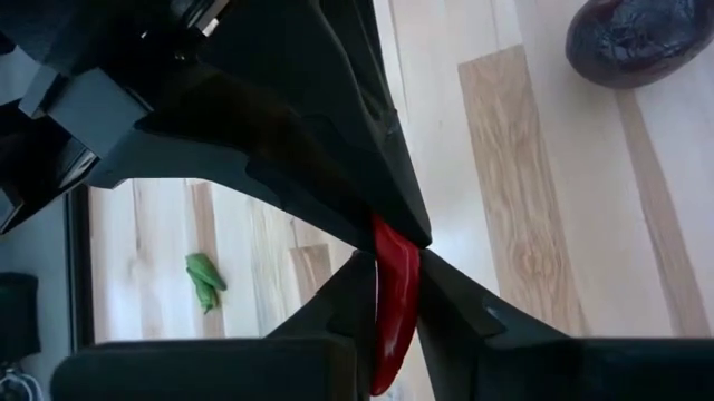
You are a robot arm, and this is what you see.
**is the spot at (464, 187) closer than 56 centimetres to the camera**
yes

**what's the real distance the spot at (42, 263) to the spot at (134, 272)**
~17.4 centimetres

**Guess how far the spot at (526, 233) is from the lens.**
~24.2 centimetres

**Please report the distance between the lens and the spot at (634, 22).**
~17.7 centimetres

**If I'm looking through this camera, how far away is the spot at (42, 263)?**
~48.3 centimetres

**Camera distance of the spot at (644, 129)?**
~21.6 centimetres

